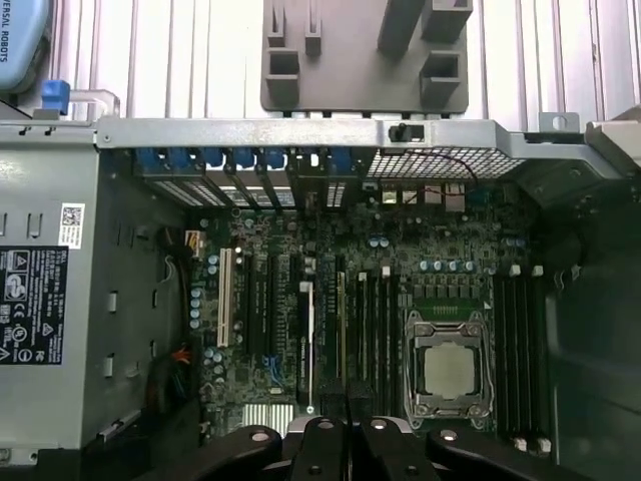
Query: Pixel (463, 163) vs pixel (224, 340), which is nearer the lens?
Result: pixel (463, 163)
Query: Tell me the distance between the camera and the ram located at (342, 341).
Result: 35.4 centimeters
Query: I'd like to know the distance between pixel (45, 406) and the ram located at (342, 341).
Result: 22.1 centimeters
